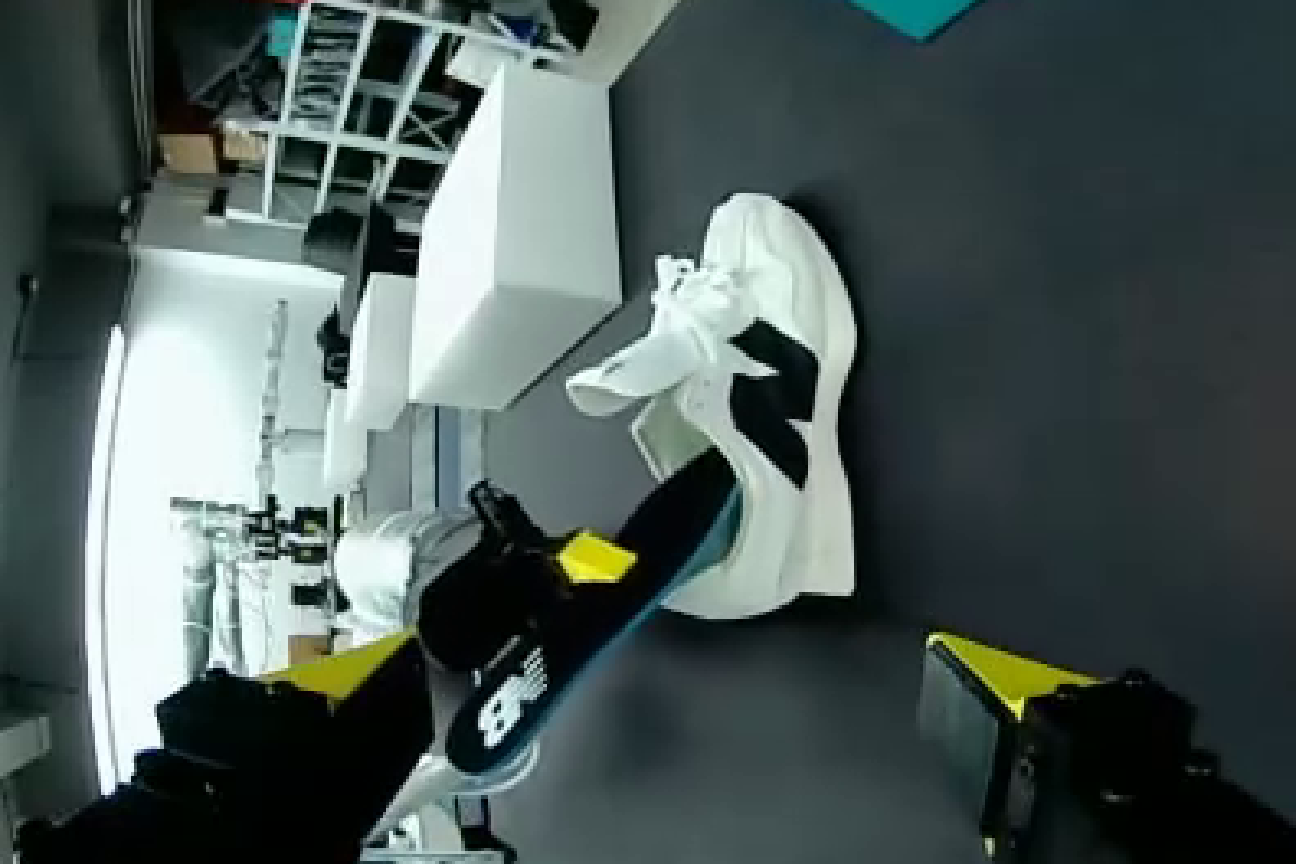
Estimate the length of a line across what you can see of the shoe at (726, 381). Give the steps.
Actual size ≈ 24.1 cm
Edge pixels: (670, 259), (823, 592)
Size in pixels = √((823 − 670)² + (592 − 259)²) = 366 px
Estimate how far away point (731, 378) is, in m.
0.401
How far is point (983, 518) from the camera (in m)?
0.336
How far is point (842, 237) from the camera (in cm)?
44.7
